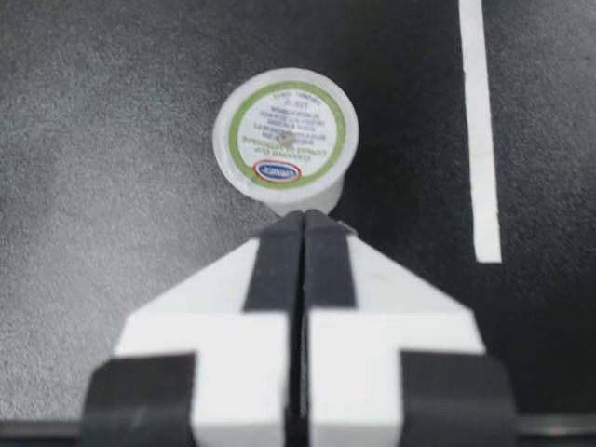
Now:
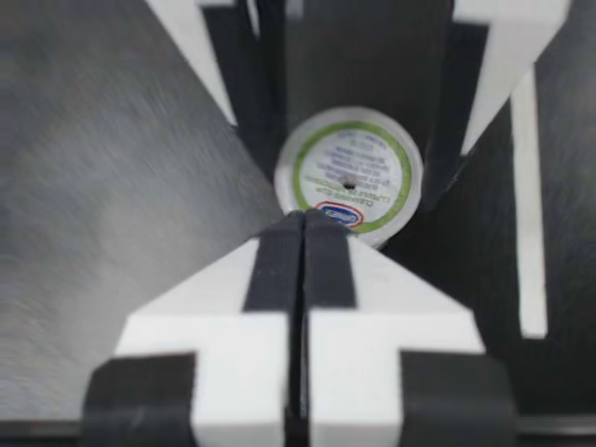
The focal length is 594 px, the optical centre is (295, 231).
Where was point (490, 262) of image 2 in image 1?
[444, 193]
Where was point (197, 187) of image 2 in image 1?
[150, 134]
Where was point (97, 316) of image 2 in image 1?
[52, 267]
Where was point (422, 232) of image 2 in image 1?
[376, 167]
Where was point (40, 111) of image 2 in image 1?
out of view
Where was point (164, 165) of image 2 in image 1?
[116, 114]
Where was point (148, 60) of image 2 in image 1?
[96, 10]
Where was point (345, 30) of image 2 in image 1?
out of view
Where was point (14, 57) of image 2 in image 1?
out of view
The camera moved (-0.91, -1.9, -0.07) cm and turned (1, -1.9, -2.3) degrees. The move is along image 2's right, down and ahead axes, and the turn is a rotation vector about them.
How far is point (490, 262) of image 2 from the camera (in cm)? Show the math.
In image 1: (444, 193)
Lens distortion: small
Without the rotation = (444, 193) rotated by (-1, 1.9, 2.3) degrees = (466, 210)
Shift in y = 210 - 262 = -52 px
Pixels from centre = 210 - 231 = -21 px
Depth = (focal length * move down - pixels from centre * move ahead) / shift = (594 * (-1.9) - (-21) * (-0.07)) / (-52) = (-1128.6 - 1.47) / (-52) = -1130.07 / (-52) = 21.7 cm
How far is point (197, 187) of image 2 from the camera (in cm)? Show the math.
In image 1: (150, 134)
Lens distortion: small
Without the rotation = (150, 134) rotated by (-1, 1.9, 2.3) degrees = (175, 140)
Shift in y = 140 - 187 = -47 px
Pixels from centre = 140 - 231 = -91 px
Depth = (focal length * move down - pixels from centre * move ahead) / shift = (594 * (-1.9) - (-91) * (-0.07)) / (-47) = (-1128.6 - 6.37) / (-47) = -1134.97 / (-47) = 24.1 cm
